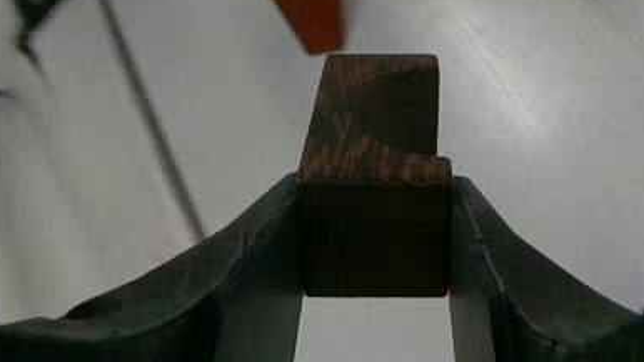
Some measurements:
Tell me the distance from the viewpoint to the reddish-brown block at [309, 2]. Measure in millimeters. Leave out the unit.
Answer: 396
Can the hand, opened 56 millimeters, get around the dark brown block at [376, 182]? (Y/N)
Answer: Y.
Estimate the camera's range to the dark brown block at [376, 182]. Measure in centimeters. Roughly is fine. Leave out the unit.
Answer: 13
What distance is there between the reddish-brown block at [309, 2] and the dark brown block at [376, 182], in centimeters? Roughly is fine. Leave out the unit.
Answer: 29
